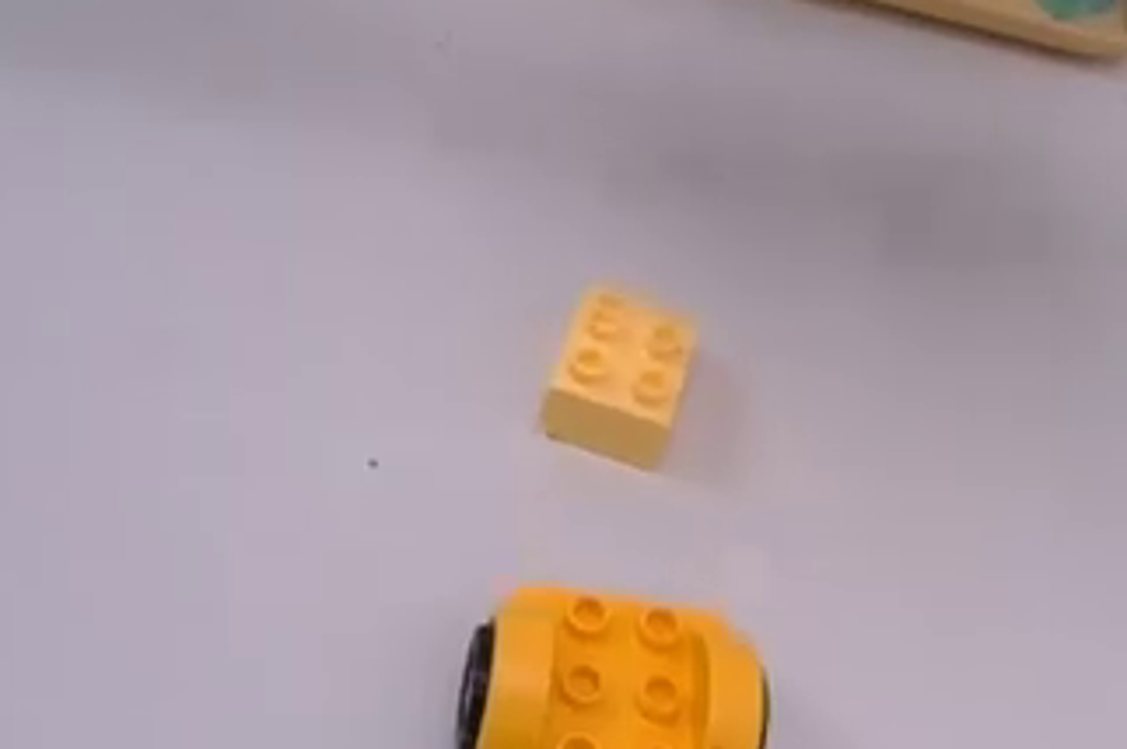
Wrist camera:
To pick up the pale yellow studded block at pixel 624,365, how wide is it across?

Approximately 3.1 cm.

